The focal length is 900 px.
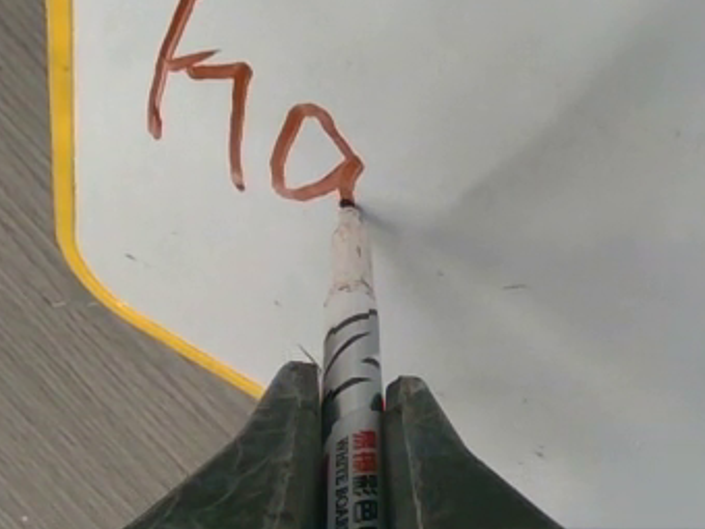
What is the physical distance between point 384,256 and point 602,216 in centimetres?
5.1

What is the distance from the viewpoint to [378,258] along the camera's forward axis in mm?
193

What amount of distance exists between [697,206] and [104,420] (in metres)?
0.207

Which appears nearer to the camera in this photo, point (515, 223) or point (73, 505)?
point (515, 223)

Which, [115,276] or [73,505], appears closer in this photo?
[115,276]

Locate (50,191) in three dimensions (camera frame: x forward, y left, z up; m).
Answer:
(0.285, 0.095, 0.023)

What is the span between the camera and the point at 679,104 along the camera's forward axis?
135 millimetres

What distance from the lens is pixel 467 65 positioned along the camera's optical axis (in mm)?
149

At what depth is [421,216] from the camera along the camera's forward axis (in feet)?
0.586

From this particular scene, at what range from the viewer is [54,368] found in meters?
0.290

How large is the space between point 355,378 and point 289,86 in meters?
0.062

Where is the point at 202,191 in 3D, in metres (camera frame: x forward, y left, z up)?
(0.208, 0.034, 0.017)

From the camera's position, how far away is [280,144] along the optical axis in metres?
0.184

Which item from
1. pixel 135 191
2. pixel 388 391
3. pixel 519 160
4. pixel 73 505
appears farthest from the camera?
pixel 73 505

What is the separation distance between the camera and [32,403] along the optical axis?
11.48 inches

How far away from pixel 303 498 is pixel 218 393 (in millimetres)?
194

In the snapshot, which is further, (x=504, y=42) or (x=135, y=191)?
(x=135, y=191)

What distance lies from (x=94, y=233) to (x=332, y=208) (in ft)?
0.273

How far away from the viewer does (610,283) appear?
0.168 metres

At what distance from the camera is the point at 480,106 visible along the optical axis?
0.504 feet

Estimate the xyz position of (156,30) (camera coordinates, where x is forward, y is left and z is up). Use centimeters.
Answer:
(17.8, 3.8, 4.6)

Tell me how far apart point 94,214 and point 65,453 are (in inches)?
3.78

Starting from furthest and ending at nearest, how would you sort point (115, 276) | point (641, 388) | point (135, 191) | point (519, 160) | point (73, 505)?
point (73, 505), point (115, 276), point (135, 191), point (641, 388), point (519, 160)
